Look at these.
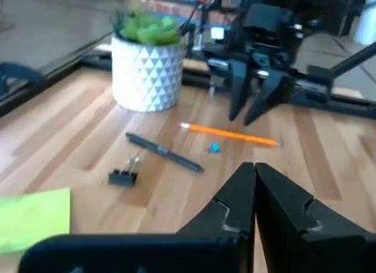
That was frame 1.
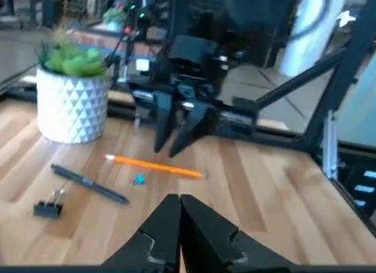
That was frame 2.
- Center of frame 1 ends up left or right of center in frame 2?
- left
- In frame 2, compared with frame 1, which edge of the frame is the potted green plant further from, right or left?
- right
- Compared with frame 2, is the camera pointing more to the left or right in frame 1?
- left
